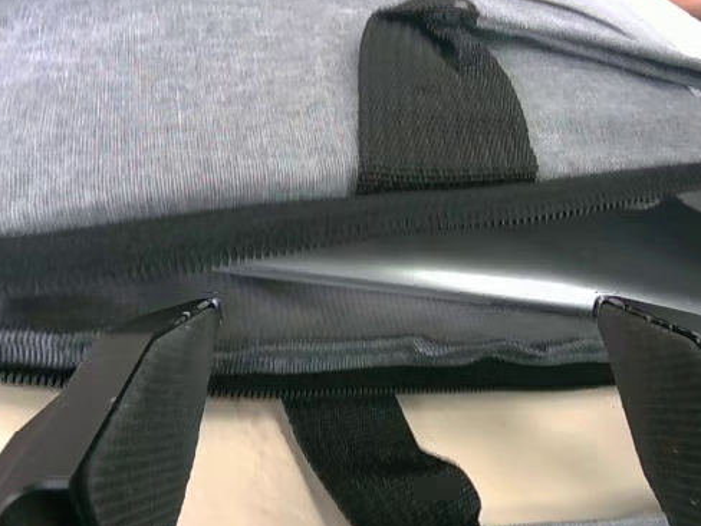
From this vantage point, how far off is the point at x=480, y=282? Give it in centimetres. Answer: approximately 16.1 centimetres
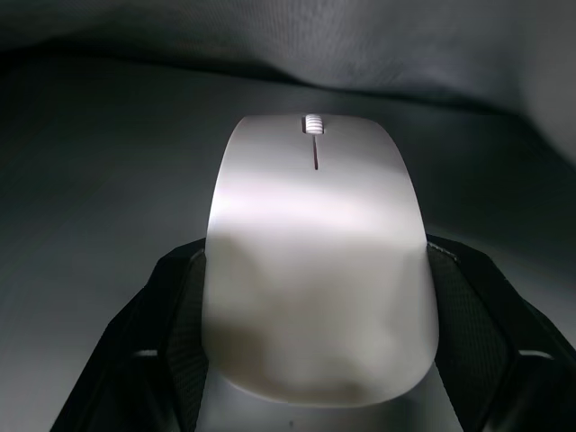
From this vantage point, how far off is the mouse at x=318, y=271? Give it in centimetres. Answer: approximately 8.1 centimetres
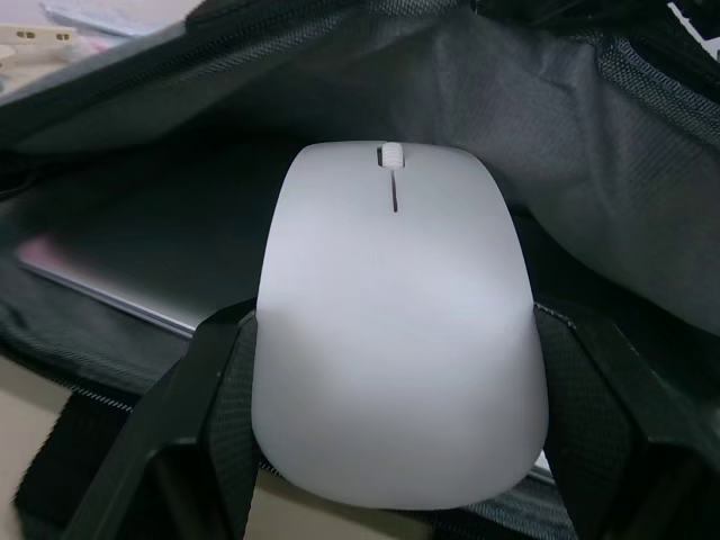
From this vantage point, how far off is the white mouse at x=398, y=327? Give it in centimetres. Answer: approximately 7.6 centimetres
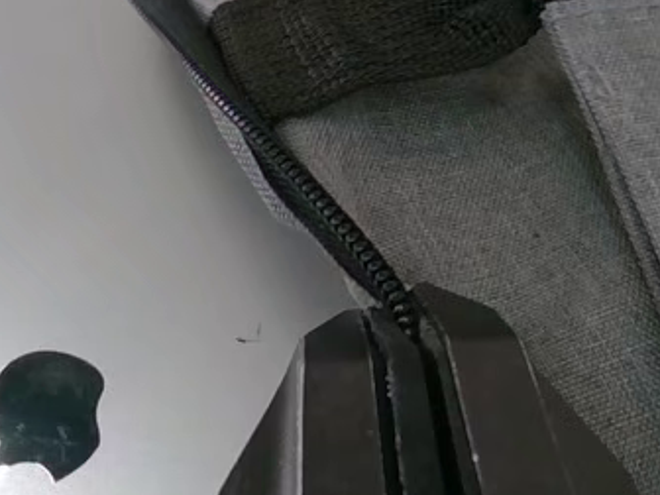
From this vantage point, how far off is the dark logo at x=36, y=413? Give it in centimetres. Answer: approximately 13.9 centimetres
